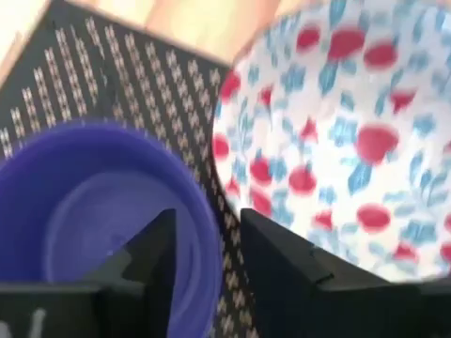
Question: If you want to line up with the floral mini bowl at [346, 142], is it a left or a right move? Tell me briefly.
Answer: Right, I think.

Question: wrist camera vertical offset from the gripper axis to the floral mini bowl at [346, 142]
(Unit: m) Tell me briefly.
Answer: Around 0.017 meters up, I think.

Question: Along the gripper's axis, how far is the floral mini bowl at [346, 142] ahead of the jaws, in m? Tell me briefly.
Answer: Estimated 0.055 meters.

